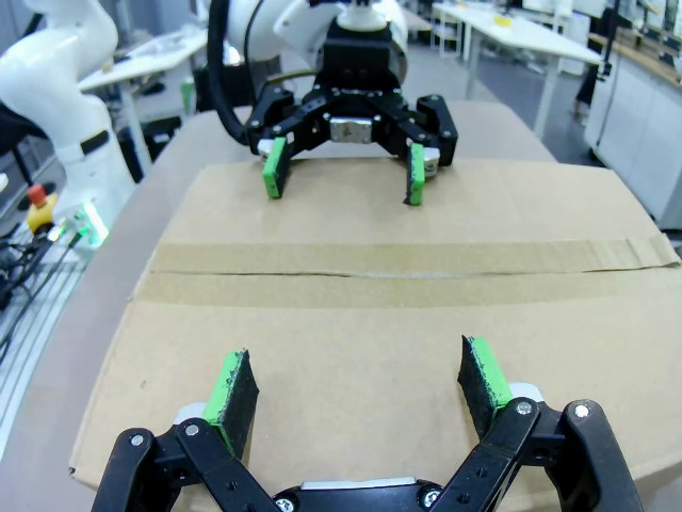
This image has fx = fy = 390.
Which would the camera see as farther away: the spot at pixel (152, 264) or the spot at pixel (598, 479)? The spot at pixel (152, 264)
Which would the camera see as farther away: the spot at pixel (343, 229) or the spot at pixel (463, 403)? The spot at pixel (343, 229)
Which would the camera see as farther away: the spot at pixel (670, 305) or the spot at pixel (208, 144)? The spot at pixel (208, 144)
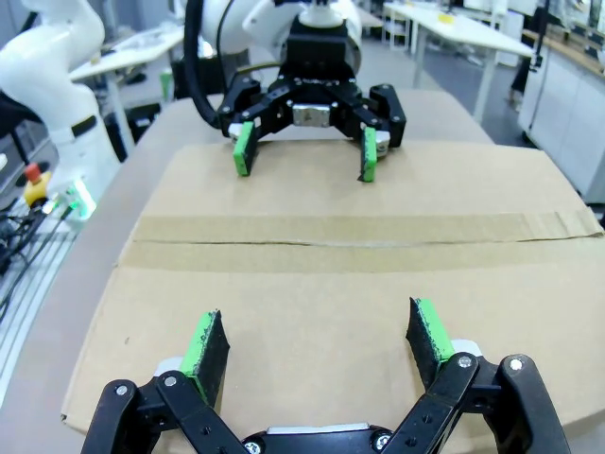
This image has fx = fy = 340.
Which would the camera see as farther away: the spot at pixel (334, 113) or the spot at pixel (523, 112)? The spot at pixel (523, 112)
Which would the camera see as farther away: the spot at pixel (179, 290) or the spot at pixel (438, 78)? The spot at pixel (438, 78)
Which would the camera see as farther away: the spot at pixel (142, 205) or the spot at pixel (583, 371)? The spot at pixel (142, 205)
